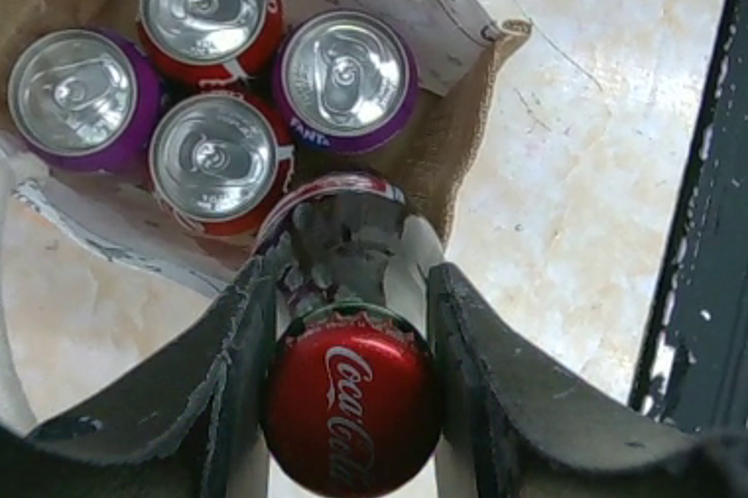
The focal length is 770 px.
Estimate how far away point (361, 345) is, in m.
0.102
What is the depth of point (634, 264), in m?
0.441
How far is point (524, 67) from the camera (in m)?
0.448
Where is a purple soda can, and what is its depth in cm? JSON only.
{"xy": [345, 75], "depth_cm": 32.6}
